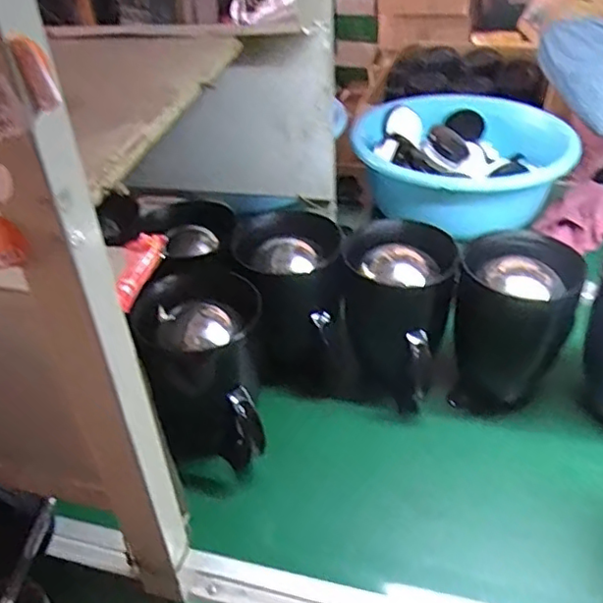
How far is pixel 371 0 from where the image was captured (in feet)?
8.09

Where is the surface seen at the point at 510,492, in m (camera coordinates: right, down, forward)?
(0.221, 0.203, 0.663)

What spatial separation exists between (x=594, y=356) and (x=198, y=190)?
55.6 centimetres

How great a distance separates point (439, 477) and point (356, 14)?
223.8 centimetres

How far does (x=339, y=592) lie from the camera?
1.910 ft

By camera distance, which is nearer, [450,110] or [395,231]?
[395,231]

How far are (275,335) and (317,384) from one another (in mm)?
88

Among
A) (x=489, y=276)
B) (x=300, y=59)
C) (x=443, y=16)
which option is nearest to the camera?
(x=489, y=276)

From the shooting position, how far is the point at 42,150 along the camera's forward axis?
313 mm

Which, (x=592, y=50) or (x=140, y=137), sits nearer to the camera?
(x=140, y=137)

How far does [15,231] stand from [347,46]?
2.42 m

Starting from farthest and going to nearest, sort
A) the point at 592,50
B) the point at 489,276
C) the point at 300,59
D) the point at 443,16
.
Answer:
the point at 443,16, the point at 592,50, the point at 300,59, the point at 489,276

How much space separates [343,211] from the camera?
1.09m

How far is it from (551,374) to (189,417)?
43.7cm

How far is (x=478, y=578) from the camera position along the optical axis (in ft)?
2.02

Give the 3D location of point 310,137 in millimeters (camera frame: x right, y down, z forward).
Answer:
(13, -225, 850)

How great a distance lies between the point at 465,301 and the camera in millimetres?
684

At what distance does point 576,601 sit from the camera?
58.5 centimetres

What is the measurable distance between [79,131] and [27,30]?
0.812 ft

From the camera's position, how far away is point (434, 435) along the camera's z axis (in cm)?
71.5

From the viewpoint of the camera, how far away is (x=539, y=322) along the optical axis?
2.118ft

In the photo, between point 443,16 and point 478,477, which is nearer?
point 478,477

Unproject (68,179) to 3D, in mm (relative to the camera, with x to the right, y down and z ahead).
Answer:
(-126, -66, 335)
